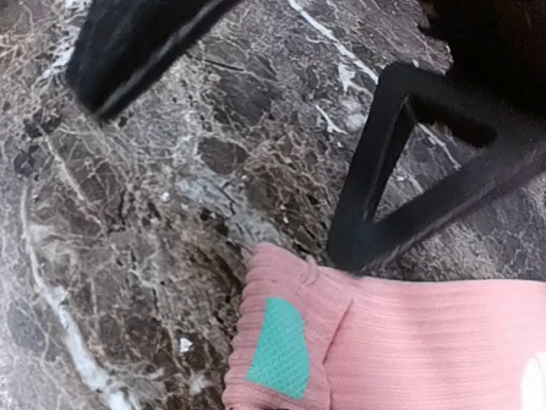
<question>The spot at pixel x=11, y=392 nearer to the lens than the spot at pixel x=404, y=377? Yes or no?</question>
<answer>Yes.</answer>
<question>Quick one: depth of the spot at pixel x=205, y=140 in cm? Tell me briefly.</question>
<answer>It's about 14.7 cm away.</answer>
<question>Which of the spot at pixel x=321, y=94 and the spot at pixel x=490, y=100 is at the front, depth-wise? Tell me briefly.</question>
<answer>It looks like the spot at pixel x=490, y=100 is nearer.</answer>
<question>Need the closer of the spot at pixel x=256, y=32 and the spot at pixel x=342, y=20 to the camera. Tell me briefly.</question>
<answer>It looks like the spot at pixel x=256, y=32 is nearer.</answer>
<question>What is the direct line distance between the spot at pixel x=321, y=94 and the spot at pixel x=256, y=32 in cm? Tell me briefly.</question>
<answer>My estimate is 4.7 cm.</answer>
